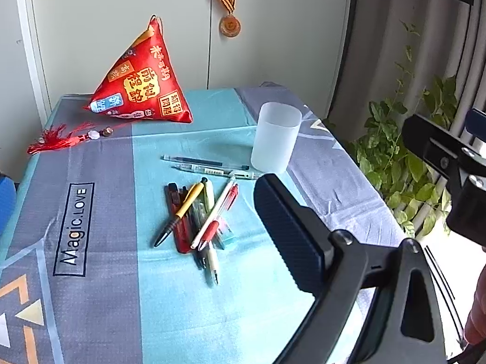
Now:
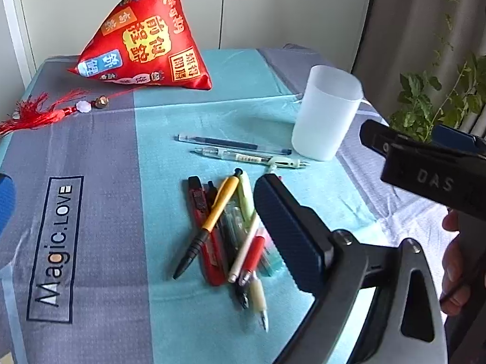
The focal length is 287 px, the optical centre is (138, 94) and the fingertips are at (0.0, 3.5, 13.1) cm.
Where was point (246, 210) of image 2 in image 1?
[207, 205]
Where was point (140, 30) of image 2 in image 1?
[136, 78]
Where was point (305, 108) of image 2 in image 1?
[258, 136]
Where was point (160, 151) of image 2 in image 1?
[149, 167]
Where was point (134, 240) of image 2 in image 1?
[129, 224]
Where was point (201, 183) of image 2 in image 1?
[177, 187]
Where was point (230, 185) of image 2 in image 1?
[197, 188]
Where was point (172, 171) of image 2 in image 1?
[158, 180]
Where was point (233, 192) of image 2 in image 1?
[198, 193]
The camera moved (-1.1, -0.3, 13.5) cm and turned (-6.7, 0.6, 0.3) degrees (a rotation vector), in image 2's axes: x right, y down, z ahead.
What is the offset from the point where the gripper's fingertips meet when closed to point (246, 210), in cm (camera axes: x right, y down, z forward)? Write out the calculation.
Match in image 1: (207, 205)
Lens distortion: too large to triangulate
Depth by eye ≈ 24.7 cm
Right of the camera ≈ 10.4 cm
Down from the camera ≈ 11.2 cm
Offset = (right, down, depth) - fingertips = (10.4, 11.2, 24.7) - (0.0, 3.5, 13.1) = (10.4, 7.7, 11.6) cm
Between the fingers? no
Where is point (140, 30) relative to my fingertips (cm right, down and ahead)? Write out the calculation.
Match in image 1: (136, 78)
Lens distortion: too large to triangulate
Depth by eye ≈ 37.2 cm
Right of the camera ≈ 0.3 cm
Down from the camera ≈ -8.5 cm
Offset = (right, down, depth) - fingertips = (0.3, -8.5, 37.2) - (0.0, 3.5, 13.1) = (0.3, -12.0, 24.1) cm
Between the fingers? no
